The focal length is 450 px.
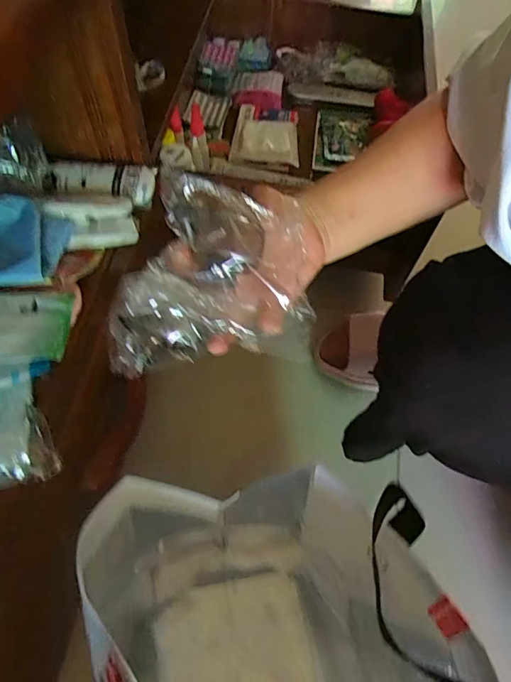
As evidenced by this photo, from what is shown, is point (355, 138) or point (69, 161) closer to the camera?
point (69, 161)

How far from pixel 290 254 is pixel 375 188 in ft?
0.367

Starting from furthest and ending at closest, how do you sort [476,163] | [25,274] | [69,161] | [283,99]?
[283,99] > [69,161] > [25,274] > [476,163]

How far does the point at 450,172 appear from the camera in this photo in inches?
13.45

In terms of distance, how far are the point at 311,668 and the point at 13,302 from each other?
1.458 ft

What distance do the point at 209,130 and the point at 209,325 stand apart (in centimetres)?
58.9

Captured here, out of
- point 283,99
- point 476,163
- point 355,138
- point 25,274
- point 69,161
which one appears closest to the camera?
point 476,163

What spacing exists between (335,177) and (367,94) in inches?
21.50

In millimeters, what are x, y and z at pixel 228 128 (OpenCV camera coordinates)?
(-44, -338, 721)

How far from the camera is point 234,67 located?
2.570ft

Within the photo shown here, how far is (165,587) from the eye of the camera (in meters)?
0.463

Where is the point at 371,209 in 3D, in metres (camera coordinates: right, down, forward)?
(0.086, -0.098, 0.336)

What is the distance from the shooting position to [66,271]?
0.410m

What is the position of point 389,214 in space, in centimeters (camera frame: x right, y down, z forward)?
(10.2, -9.6, 34.3)

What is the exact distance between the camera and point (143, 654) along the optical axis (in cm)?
43.0

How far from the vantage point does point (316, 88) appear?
785mm

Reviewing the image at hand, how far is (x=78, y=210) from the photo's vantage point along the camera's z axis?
0.417 meters

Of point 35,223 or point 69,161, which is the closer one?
point 35,223

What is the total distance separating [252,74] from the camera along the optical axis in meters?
0.785

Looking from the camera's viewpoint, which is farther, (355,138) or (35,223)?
(355,138)

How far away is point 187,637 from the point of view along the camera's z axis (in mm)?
450

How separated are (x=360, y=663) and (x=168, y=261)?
0.376 metres

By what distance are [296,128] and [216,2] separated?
27.9 cm
